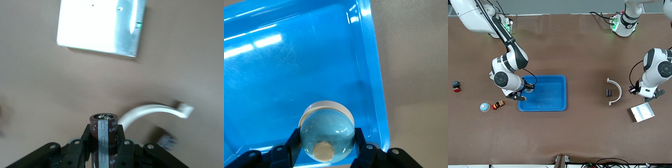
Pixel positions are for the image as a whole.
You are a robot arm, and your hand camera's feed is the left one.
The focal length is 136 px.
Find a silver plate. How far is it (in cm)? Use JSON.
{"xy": [102, 26], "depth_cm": 21.3}
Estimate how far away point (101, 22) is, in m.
0.212
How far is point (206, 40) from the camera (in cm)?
24.1
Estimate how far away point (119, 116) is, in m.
0.274
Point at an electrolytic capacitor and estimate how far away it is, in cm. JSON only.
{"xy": [104, 127], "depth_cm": 12.6}
